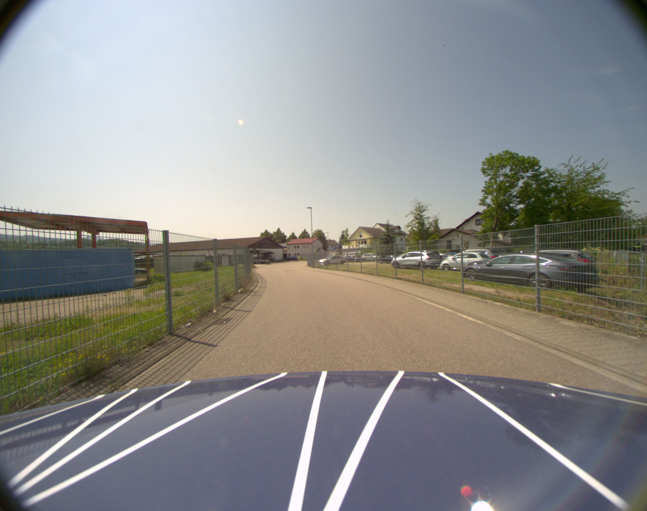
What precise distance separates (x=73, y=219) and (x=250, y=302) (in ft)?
49.9

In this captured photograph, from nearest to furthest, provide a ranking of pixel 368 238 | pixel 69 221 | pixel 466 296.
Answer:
pixel 466 296 < pixel 69 221 < pixel 368 238

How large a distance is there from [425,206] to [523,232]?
15569 millimetres

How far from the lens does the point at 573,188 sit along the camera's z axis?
29532 millimetres

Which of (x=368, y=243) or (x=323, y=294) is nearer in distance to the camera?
(x=323, y=294)

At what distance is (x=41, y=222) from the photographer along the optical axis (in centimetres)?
1502

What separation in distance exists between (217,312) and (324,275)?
12469mm

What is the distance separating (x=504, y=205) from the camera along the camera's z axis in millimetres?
34027

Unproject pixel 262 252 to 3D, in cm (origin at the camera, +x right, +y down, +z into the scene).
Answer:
(-1385, -115, 5092)

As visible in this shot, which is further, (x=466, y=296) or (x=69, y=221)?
(x=69, y=221)

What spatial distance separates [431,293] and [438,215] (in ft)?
134

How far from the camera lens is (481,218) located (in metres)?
51.3

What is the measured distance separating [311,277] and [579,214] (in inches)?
1495

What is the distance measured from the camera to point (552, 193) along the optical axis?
32.5 meters

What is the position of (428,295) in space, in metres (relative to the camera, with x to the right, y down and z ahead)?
(3.84, 1.39, 8.37)

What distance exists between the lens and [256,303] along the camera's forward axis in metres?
8.13

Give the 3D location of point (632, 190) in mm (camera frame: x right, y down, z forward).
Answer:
(38095, -8395, 28134)

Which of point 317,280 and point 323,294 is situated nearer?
point 323,294

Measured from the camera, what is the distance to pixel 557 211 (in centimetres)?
3831

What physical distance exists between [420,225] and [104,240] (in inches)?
1864

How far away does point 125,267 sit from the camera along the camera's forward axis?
1422cm

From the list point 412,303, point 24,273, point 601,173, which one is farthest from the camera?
point 601,173

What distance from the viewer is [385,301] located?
7912 mm
